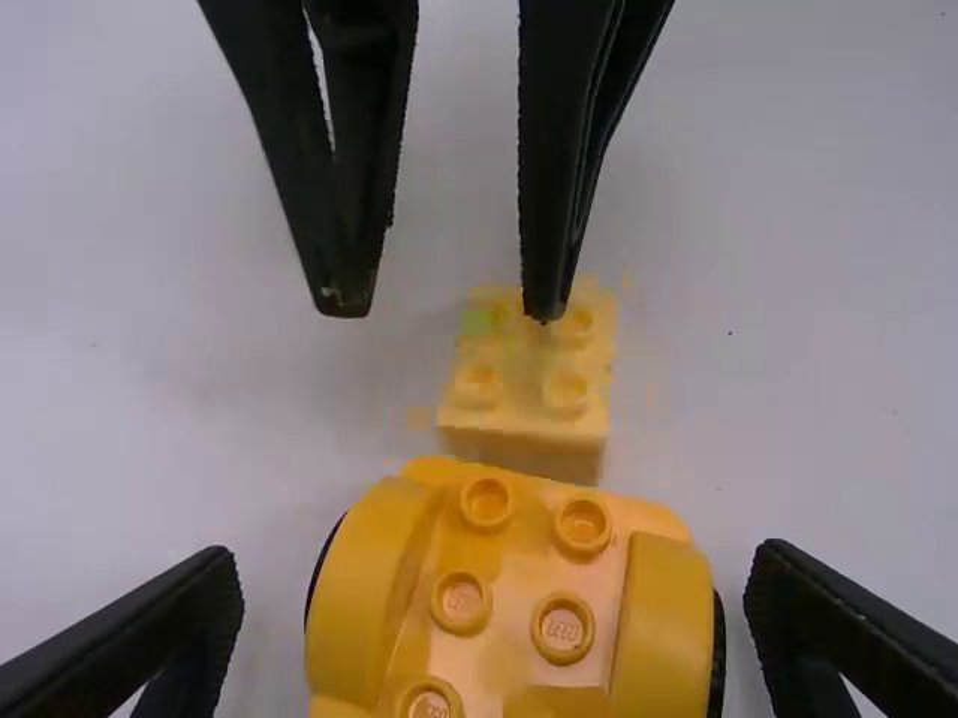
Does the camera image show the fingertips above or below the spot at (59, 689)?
above

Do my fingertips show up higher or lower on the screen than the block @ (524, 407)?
lower

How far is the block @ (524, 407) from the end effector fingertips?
around 0.031 metres

